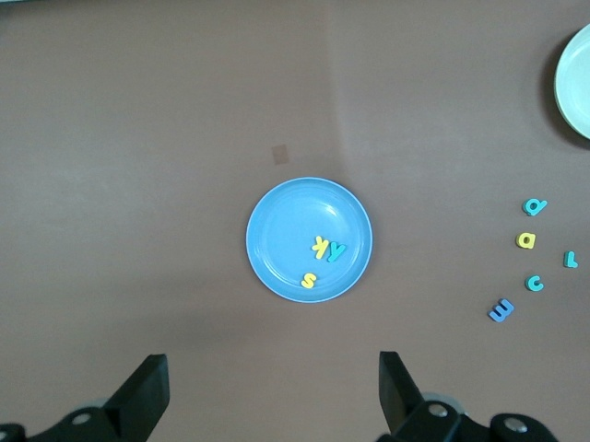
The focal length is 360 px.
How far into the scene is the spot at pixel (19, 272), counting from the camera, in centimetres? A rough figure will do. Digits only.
60
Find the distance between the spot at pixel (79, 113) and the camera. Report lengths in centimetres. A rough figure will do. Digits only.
58
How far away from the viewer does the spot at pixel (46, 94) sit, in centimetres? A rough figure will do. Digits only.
58
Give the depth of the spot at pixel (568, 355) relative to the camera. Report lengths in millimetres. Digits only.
584
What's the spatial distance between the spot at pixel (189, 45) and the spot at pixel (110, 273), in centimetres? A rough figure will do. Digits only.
40
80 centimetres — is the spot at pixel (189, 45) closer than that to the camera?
Yes.
